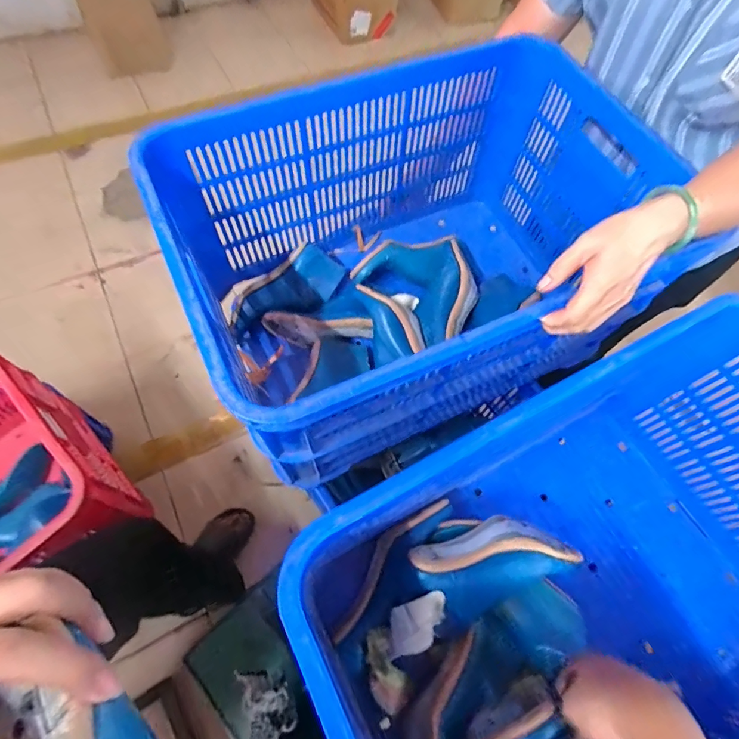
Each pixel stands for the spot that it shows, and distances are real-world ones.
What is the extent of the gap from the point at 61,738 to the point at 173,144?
1.861 ft

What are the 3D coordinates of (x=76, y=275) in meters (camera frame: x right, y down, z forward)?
(-1.125, -0.363, 1.654)

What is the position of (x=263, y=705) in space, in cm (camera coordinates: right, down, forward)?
(-8.3, 26.5, 34.2)

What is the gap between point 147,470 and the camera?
1359 mm

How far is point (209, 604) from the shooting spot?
112.9cm

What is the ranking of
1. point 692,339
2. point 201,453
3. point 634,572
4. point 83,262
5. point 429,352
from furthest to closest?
point 83,262, point 201,453, point 634,572, point 692,339, point 429,352

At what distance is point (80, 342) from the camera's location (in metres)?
1.620

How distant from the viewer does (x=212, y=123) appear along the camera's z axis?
0.535m

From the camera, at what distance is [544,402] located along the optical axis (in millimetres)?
404

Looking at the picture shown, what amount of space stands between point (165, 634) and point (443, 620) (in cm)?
91.6

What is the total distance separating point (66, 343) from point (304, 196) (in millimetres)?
1400

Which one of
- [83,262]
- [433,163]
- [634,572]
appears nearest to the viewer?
[634,572]

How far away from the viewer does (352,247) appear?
839 mm

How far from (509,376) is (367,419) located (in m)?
0.238

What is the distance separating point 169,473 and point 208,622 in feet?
1.408

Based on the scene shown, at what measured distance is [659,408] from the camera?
0.660 meters

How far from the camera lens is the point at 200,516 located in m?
1.238

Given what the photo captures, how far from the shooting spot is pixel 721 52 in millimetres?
473

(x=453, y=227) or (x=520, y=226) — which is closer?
(x=520, y=226)

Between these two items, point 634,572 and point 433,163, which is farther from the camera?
point 433,163

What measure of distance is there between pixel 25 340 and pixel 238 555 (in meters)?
1.202

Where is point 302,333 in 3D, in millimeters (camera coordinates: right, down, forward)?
(-113, -61, 725)
